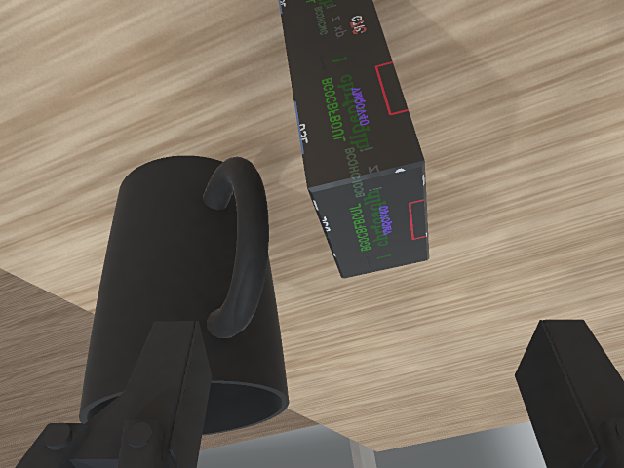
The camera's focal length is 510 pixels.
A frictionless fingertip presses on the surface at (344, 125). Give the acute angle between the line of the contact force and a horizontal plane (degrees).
0

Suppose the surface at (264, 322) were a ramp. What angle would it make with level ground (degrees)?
88

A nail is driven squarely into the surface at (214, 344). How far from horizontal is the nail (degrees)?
1

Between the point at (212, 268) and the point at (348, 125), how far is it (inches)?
3.3

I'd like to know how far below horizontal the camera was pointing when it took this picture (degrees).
33

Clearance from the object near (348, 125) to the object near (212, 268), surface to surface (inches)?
0.7

